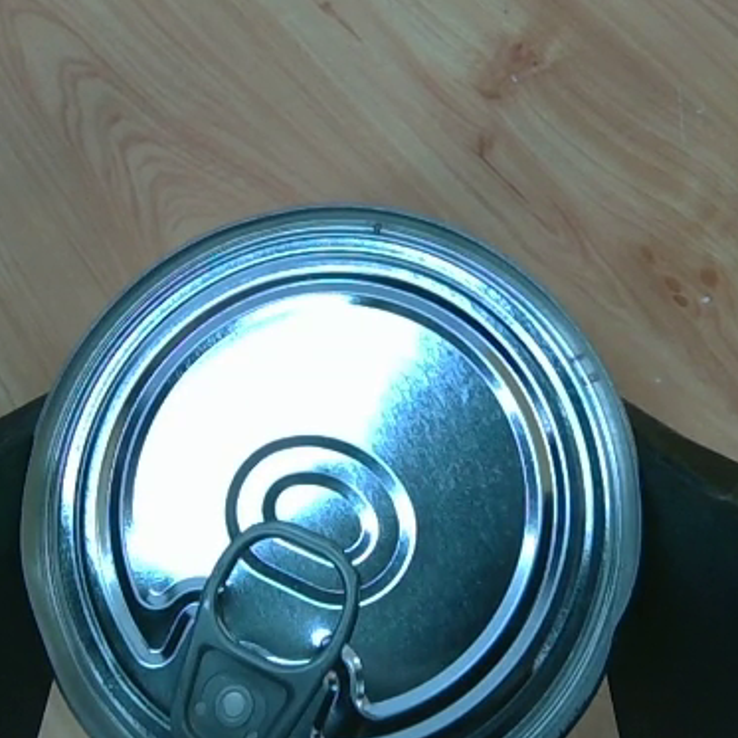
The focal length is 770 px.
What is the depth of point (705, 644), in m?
0.090
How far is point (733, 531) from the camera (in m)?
0.082
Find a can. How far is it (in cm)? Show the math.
Location: (329, 533)
Edge pixels: (26, 491), (638, 491)
Span in pixels = 638 − 26 = 612 px
Physical span ≈ 8.3 cm
Distance = focal length × physical span / span in pixels = 770 × 8.3 / 612 = 10.4 cm
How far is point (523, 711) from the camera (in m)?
0.097
